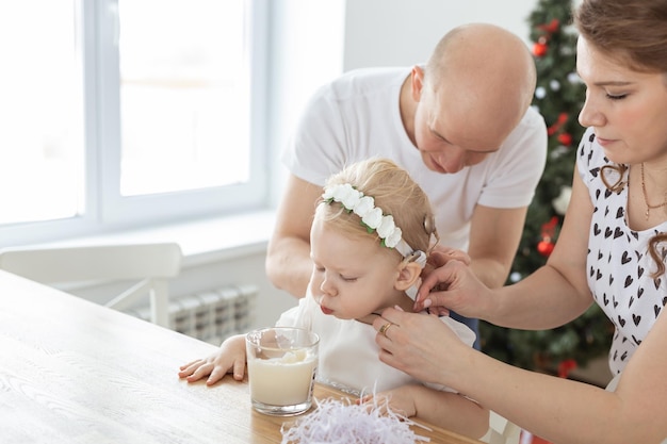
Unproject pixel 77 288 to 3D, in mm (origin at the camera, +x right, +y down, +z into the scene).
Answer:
(-858, 221, 2812)

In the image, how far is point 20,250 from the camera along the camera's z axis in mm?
2098

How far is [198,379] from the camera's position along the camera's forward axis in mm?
1410

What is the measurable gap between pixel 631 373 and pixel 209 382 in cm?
68

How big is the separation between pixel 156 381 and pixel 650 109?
93 centimetres

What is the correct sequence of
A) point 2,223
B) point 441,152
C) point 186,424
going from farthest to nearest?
point 2,223
point 441,152
point 186,424

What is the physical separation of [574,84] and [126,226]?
73.3 inches

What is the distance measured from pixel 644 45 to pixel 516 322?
2.20ft

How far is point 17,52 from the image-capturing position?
2.94 meters

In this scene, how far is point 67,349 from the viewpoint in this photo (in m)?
1.51

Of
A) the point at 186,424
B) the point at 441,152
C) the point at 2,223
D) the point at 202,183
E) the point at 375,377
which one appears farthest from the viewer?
the point at 202,183

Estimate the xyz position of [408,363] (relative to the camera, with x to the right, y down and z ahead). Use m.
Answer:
(0.13, 0.24, 1.40)

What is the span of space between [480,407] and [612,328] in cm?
215

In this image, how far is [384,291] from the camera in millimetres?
1488

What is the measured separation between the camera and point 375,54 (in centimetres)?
368

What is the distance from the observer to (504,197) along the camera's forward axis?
6.93ft

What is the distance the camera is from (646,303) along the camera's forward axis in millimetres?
1548

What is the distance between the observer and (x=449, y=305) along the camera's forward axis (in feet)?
5.33

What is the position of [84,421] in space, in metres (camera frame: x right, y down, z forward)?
(-0.37, 0.30, 1.24)

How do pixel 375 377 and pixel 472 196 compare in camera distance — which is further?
pixel 472 196

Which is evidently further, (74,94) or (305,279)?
(74,94)

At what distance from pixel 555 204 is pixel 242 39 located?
153cm

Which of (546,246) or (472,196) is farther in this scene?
(546,246)
